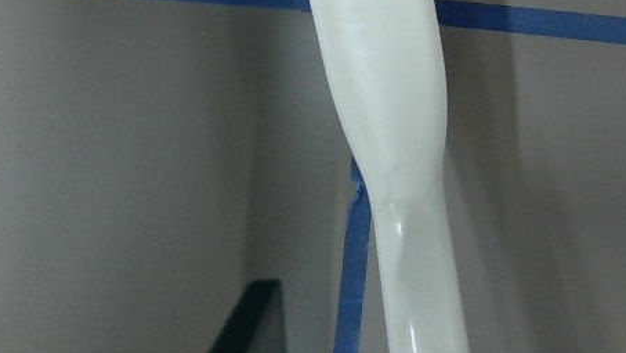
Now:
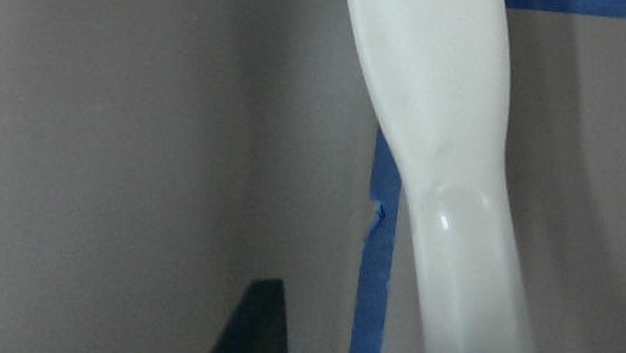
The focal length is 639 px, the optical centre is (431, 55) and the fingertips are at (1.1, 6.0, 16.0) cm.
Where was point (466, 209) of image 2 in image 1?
[415, 219]
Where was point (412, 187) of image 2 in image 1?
[374, 199]
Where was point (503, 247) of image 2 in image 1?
[444, 253]
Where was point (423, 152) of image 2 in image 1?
[380, 171]
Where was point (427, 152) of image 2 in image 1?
[383, 171]
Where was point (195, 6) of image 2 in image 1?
[200, 24]
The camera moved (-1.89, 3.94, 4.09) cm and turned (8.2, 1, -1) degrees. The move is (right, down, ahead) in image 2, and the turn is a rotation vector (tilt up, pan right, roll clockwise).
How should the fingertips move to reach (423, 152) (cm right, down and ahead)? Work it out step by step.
In image 1: (380, 171)
Lens distortion: small
With the camera's turn undone = (380, 171) rotated by (-8.2, -1, 1) degrees = (364, 268)
Shift in y = 268 − 152 = 116 px
Pixels from centre = 268 − 55 = 213 px
Depth = (focal length × move down − pixels from centre × move ahead) / shift = (639 × 3.94 − 213 × 4.09) / 116 = (2517.66 − 871.17) / 116 = 1646.49 / 116 = 14.2 cm
Right of the camera = (x − centre x) × depth / focal length = (423 − 431) × 14.2 / 639 = -0.2 cm
Down from the camera = (y − centre y) × depth / focal length = (152 − 55) × 14.2 / 639 = 2.2 cm
Offset = (right, down, depth) − fingertips = (-0.2, 2.2, 14.2) − (1.1, 6.0, 16.0) = (-1.3, -3.8, -1.8) cm
Between the fingers? no
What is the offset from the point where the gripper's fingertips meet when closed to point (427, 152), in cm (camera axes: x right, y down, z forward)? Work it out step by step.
In image 1: (383, 171)
Lens distortion: small
With the camera's turn undone = (383, 171) rotated by (-8.2, -1, 1) degrees = (367, 268)
Shift in y = 268 − 152 = 116 px
Pixels from centre = 268 − 55 = 213 px
Depth = (focal length × move down − pixels from centre × move ahead) / shift = (639 × 3.94 − 213 × 4.09) / 116 = (2517.66 − 871.17) / 116 = 1646.49 / 116 = 14.2 cm
Right of the camera = (x − centre x) × depth / focal length = (427 − 431) × 14.2 / 639 = -0.1 cm
Down from the camera = (y − centre y) × depth / focal length = (152 − 55) × 14.2 / 639 = 2.2 cm
Offset = (right, down, depth) − fingertips = (-0.1, 2.2, 14.2) − (1.1, 6.0, 16.0) = (-1.2, -3.8, -1.8) cm
Between the fingers? no
